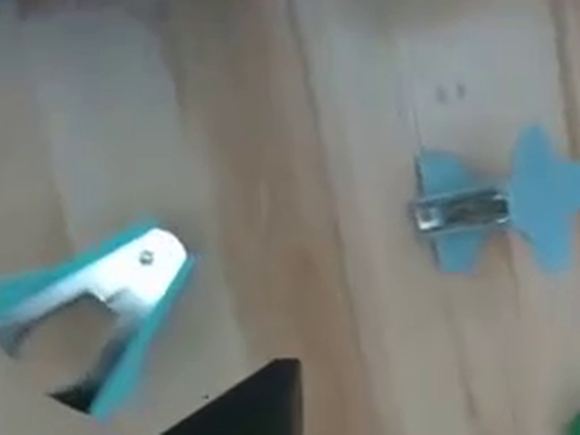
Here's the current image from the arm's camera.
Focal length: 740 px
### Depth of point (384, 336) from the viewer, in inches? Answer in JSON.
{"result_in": 8.8}

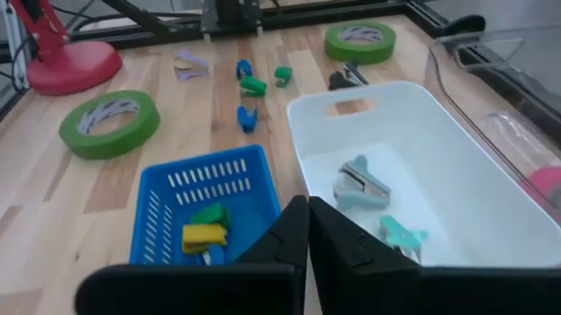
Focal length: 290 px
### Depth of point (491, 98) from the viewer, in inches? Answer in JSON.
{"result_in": 15.2}

